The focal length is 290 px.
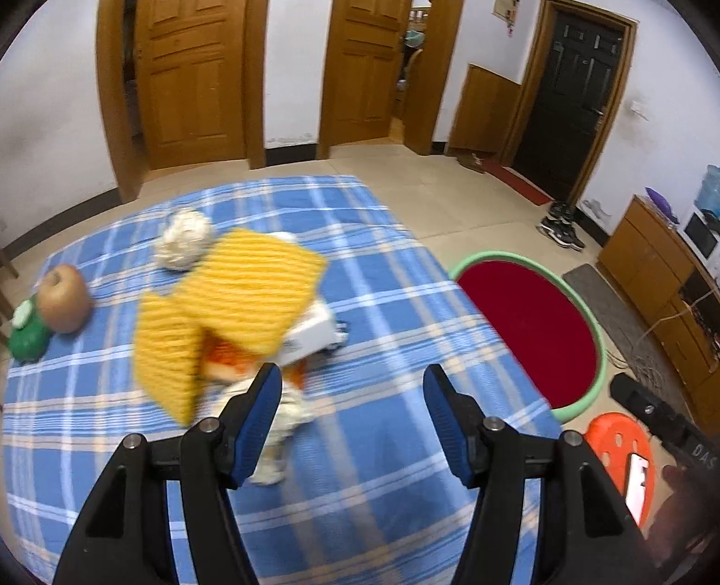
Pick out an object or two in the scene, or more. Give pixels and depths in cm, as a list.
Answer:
- white box [313,332]: 16.2 cm
- bench [387,452]: 17.1 cm

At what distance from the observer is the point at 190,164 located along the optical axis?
162.6 centimetres

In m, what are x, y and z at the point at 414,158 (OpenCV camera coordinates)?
(0.433, -1.053, 2.036)

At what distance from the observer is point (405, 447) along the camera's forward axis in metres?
0.175

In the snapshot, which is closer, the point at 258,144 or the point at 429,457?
the point at 429,457

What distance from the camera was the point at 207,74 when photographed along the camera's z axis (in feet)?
3.909

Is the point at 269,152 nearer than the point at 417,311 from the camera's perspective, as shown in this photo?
No

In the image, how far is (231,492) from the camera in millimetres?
135

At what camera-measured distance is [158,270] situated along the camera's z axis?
249 millimetres

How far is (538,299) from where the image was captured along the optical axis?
37.7 centimetres

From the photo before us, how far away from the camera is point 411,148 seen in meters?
2.176

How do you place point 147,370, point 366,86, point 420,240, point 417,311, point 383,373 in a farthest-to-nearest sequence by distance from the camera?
point 366,86 → point 420,240 → point 417,311 → point 383,373 → point 147,370

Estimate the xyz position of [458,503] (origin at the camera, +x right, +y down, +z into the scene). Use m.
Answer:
(0.068, 0.144, 0.147)

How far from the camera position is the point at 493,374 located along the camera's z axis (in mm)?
221

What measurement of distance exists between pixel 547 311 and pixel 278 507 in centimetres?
42.1

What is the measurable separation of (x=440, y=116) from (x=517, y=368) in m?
2.298

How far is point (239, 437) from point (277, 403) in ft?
0.119

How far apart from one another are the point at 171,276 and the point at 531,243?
1.716 m
